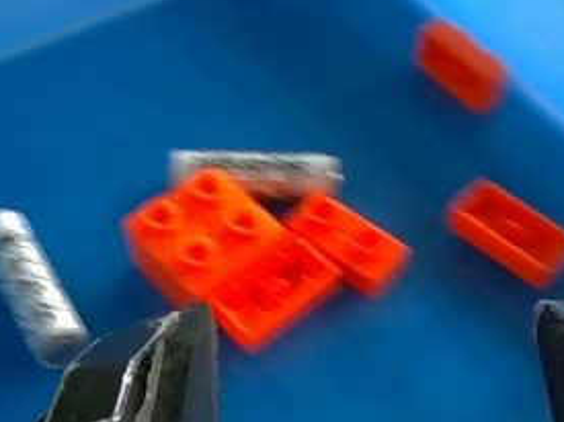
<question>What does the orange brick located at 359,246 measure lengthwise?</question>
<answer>I'd say 0.032 m.</answer>
